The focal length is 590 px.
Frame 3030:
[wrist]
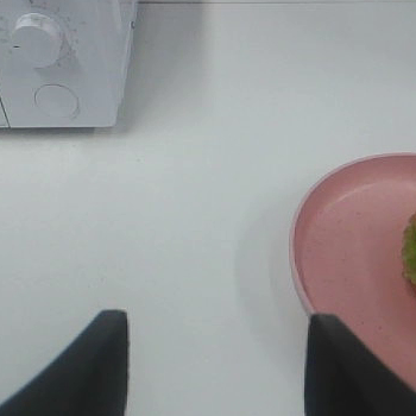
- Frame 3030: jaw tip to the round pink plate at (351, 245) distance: 33 cm
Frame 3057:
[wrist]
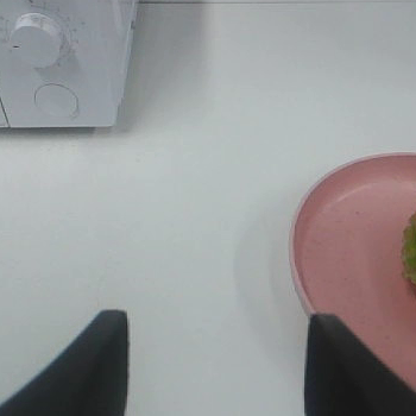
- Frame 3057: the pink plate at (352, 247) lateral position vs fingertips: right 10 cm
